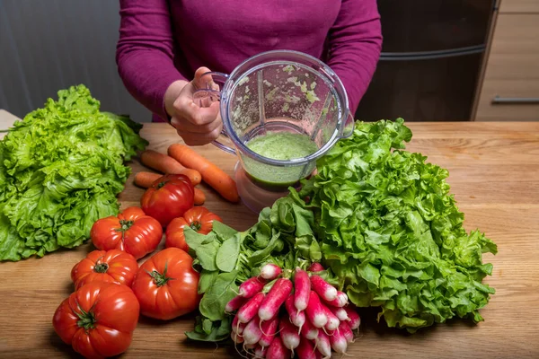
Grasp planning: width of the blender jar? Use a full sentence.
Measured across, the blender jar comes to 15.9 centimetres.
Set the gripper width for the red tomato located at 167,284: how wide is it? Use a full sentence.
In reality, the red tomato located at 167,284 is 8.1 centimetres wide.
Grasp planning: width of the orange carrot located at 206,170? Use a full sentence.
The real-world width of the orange carrot located at 206,170 is close to 2.7 centimetres.
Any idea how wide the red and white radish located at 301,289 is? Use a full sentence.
The span of the red and white radish located at 301,289 from edge to edge is 1.7 centimetres.
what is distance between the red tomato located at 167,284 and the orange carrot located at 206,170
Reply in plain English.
Straight-line distance, the red tomato located at 167,284 to the orange carrot located at 206,170: 22.1 centimetres.
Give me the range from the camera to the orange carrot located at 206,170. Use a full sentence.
The camera's distance to the orange carrot located at 206,170 comes out to 99.3 centimetres.
